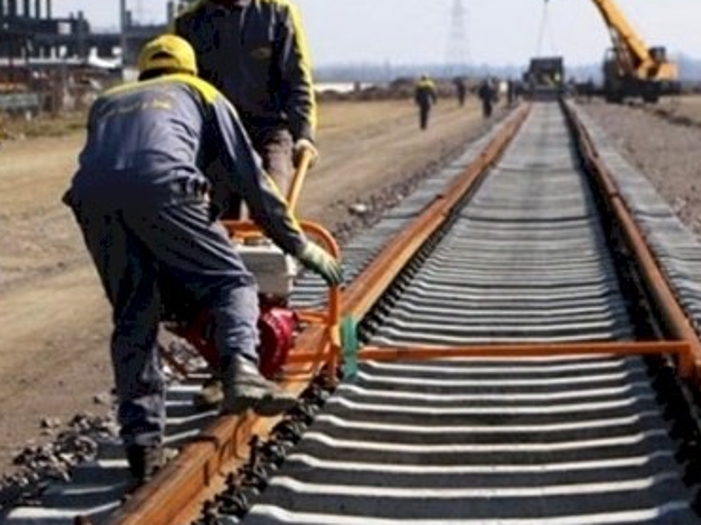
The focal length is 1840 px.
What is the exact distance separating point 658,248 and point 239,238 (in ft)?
24.1

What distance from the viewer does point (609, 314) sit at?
33.7ft

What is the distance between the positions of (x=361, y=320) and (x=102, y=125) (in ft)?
11.2

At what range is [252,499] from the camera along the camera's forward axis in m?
5.71

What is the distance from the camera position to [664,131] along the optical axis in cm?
4978

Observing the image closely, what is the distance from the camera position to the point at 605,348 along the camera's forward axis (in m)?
7.25

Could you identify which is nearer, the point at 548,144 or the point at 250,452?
the point at 250,452

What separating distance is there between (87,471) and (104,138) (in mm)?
1190

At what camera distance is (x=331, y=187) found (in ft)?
89.9

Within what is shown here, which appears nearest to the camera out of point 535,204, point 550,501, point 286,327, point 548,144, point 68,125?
point 550,501

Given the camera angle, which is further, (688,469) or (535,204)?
(535,204)

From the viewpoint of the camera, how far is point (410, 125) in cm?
5909

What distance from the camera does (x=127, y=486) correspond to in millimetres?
5945

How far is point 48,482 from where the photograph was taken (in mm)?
6799

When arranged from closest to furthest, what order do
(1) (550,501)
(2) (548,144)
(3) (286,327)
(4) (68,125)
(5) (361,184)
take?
1. (1) (550,501)
2. (3) (286,327)
3. (5) (361,184)
4. (2) (548,144)
5. (4) (68,125)

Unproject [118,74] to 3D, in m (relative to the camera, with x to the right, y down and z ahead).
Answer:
(-9.93, -8.04, 78.53)

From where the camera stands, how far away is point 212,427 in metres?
6.03

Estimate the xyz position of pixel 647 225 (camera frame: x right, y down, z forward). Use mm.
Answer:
(2582, -321, 16139)

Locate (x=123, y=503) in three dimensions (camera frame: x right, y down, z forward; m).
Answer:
(-0.66, 0.70, 5.37)

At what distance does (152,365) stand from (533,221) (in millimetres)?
11813

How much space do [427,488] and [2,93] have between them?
4920 cm

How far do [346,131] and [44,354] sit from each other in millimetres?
45182

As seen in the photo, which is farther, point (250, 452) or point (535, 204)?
point (535, 204)
